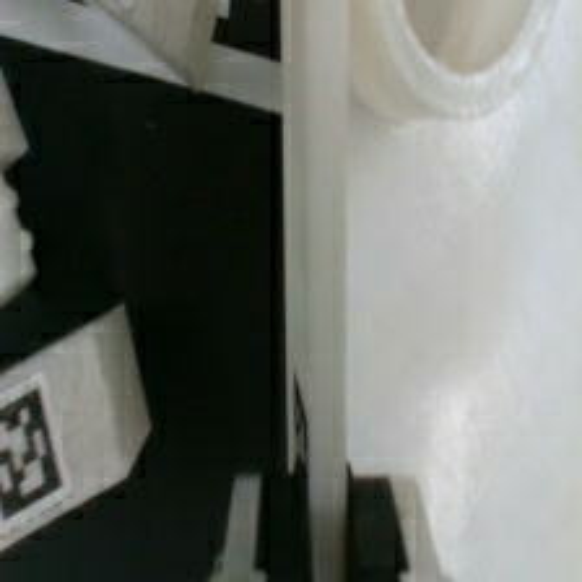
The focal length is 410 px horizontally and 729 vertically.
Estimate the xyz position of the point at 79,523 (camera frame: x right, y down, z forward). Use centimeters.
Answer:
(-8.6, 5.3, 16.3)

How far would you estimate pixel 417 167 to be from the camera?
136 millimetres

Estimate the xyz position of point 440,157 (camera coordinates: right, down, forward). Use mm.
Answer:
(48, -24, 137)

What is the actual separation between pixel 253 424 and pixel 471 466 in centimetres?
8.2

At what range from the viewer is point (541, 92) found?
0.138 meters

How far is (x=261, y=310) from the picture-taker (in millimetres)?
164

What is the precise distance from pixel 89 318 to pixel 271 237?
7.2cm

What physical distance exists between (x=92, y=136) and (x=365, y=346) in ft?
0.359

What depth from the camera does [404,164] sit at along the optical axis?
0.446 ft

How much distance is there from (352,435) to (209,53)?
0.095m

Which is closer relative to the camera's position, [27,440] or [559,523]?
[27,440]

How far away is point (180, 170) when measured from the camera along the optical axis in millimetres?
157

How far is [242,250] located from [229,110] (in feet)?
0.101

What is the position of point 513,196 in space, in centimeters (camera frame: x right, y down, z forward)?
(7.4, -1.7, 14.0)

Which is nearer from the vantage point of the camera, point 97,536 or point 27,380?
point 27,380

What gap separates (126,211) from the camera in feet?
0.515

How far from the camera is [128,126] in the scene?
155 millimetres

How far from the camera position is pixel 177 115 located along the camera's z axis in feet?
0.512

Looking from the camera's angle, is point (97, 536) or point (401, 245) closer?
point (401, 245)

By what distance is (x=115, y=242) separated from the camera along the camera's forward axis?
157 mm

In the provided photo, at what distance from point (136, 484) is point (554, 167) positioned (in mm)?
168
